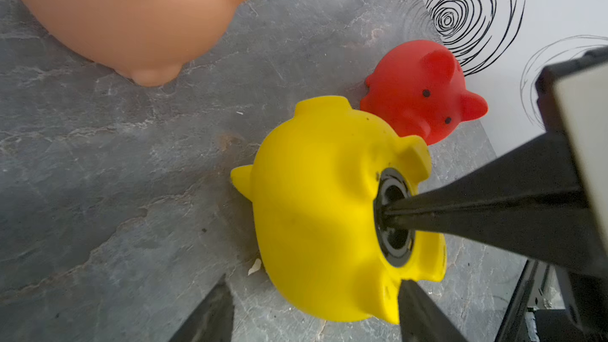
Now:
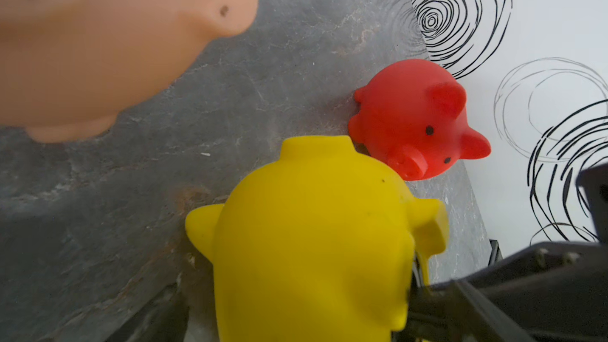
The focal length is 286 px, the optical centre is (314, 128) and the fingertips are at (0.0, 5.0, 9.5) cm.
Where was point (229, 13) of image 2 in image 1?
out of view
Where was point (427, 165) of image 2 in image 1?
[430, 128]
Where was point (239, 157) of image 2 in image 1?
[265, 118]
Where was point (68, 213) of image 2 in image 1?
[153, 137]
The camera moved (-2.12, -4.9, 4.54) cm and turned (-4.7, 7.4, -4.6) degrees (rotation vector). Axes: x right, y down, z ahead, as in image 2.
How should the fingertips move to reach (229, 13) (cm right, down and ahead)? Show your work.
In image 1: out of view, so can't triangulate
Estimated depth: about 8.1 cm
Right of the camera: about -2.4 cm
Down from the camera: about -3.1 cm
Offset = (right, down, depth) - fingertips = (-2.4, -3.1, 8.1) - (0.0, 5.0, 9.5) = (-2.4, -8.1, -1.4) cm
Between the fingers? no
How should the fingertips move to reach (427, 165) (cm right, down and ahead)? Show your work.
In image 1: (430, 128)
Lens distortion: small
Corrected for the turn = (430, 128) rotated by (4.7, -7.4, 4.6) degrees = (390, 112)
Parallax in y = 112 - 165 = -53 px
Pixels from centre = 112 - 128 = -16 px
Depth = (focal length * move down - pixels from centre * move ahead) / parallax = (286 * (-4.9) - (-16) * 4.54) / (-53) = (-1401.4 - (-72.64)) / (-53) = -1328.76 / (-53) = 25.1 cm
Right of the camera = (x - centre x) * depth / focal length = (427 - 314) * 25.1 / 286 = 9.9 cm
Down from the camera = (y - centre y) * depth / focal length = (165 - 128) * 25.1 / 286 = 3.2 cm
Offset = (right, down, depth) - fingertips = (9.9, 3.2, 25.1) - (0.0, 5.0, 9.5) = (9.9, -1.8, 15.6) cm
Between the fingers? no
